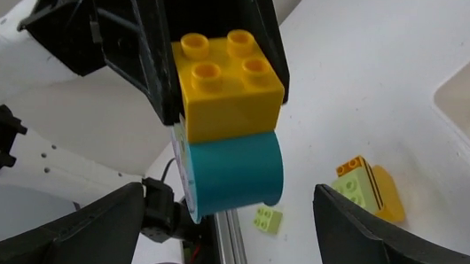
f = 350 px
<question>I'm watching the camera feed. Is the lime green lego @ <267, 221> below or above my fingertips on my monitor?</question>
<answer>Below.</answer>
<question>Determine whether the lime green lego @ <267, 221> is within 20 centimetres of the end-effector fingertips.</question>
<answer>No.</answer>
